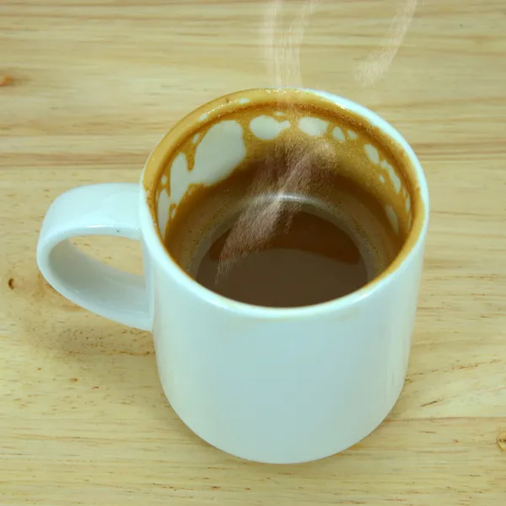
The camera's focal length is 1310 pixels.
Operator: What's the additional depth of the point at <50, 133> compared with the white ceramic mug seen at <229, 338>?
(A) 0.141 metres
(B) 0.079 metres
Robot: (A)
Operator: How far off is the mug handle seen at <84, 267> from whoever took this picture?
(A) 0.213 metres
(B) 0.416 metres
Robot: (B)
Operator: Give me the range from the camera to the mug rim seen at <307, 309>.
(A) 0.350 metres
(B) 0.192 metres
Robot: (A)
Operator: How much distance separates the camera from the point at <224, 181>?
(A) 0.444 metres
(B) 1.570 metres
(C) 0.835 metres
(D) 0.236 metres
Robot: (A)
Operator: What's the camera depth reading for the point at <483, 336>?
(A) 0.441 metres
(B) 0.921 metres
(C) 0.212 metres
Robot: (A)
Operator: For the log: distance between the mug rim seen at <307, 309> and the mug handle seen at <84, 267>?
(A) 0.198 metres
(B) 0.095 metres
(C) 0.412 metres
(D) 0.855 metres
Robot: (B)
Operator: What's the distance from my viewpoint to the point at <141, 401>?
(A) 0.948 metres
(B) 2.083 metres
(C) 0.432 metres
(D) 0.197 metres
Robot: (C)
